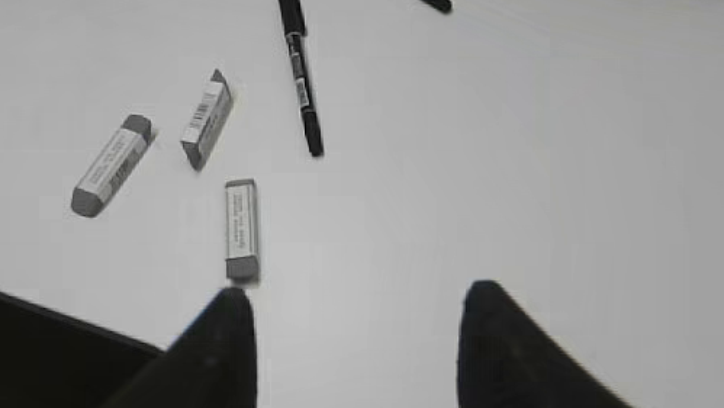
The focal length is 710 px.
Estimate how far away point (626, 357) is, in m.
0.332
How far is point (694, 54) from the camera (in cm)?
42.8
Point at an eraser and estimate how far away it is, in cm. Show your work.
Pixel: (124, 150)
Edges: (78, 214), (146, 120)
Size in pixels = √((146 - 78)² + (214 - 120)²) = 116 px
True size ≈ 6.4 cm
Distance from the camera = focal length · true size / size in pixels = 710 · 6.4 / 116 = 39.2 cm
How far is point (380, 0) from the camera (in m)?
0.464
